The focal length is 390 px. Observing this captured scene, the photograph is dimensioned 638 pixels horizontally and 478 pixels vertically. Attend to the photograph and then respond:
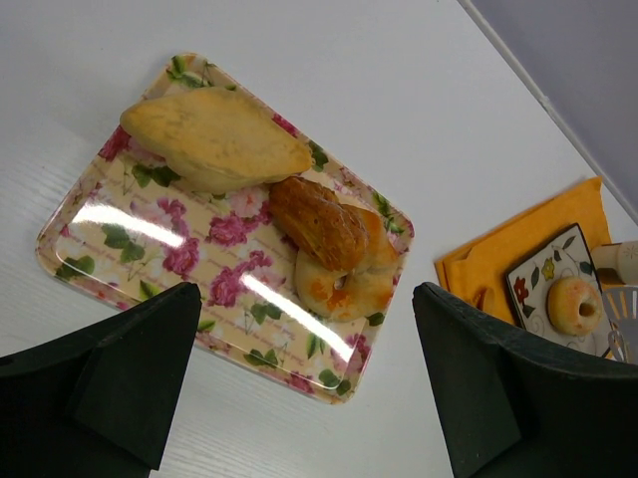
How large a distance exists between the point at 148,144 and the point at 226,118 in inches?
2.42

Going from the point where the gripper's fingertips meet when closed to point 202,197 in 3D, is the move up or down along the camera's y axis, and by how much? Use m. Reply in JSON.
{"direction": "up", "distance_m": 0.056}

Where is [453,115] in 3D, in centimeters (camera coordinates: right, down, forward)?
(16.8, -16.6, 49.8)

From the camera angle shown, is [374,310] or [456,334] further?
[374,310]

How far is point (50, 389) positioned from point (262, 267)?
284 mm

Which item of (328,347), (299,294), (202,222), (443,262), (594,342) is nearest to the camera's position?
(202,222)

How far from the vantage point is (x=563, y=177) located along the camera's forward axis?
61.6 cm

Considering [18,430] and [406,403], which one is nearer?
[18,430]

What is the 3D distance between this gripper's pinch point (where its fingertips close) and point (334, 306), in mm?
220

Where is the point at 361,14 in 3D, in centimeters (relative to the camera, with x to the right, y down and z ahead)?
(4.5, -26.0, 43.7)

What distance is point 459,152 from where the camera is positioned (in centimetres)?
49.7

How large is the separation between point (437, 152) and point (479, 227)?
0.375 feet

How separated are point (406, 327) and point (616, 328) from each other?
43.9 cm

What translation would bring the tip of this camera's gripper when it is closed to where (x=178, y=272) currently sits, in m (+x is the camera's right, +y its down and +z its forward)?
(-0.110, 0.006, 0.166)

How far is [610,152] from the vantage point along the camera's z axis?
0.657 metres

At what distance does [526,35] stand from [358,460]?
0.603 meters

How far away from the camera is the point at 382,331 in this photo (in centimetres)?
41.5

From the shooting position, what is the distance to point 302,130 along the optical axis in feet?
1.267

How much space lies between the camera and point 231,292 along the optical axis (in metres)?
0.336

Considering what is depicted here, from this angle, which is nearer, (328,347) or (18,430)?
(18,430)

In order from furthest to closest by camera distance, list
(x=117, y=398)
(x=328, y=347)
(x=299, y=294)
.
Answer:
(x=328, y=347) > (x=299, y=294) > (x=117, y=398)

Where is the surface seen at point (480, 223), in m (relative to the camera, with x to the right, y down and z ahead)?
(0.208, -0.028, 0.507)

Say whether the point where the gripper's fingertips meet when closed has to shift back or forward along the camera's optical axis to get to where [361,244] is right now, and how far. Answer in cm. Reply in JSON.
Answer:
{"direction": "forward", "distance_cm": 17.6}

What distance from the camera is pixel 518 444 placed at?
7.6 centimetres

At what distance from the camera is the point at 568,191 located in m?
0.610

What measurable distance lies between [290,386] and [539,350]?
29.2 centimetres

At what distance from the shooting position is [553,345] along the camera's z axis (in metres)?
0.088
